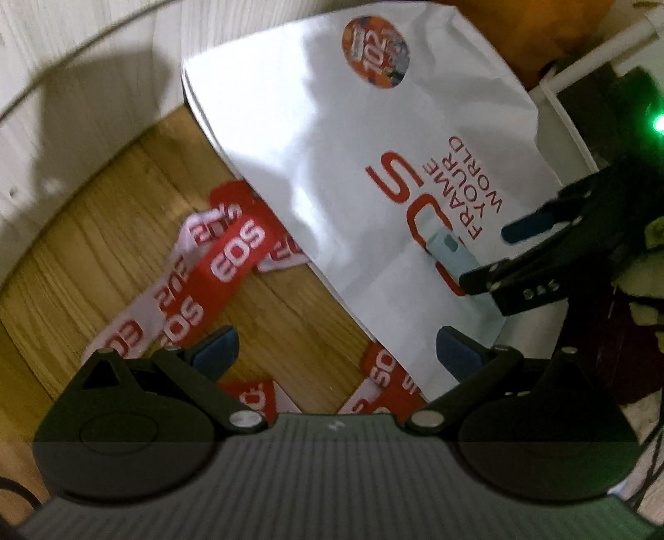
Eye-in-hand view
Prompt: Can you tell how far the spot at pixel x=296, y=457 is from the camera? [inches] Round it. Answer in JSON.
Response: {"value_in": 2}

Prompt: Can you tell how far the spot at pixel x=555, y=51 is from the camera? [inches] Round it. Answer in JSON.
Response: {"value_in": 9}

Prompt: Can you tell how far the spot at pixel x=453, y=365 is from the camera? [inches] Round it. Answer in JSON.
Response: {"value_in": 5}

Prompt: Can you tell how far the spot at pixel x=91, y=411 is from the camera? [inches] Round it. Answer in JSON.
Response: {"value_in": 2}

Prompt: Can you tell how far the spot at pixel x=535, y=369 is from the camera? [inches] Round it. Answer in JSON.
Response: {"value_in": 3}

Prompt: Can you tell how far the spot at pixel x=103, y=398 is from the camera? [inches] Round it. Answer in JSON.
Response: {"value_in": 2}

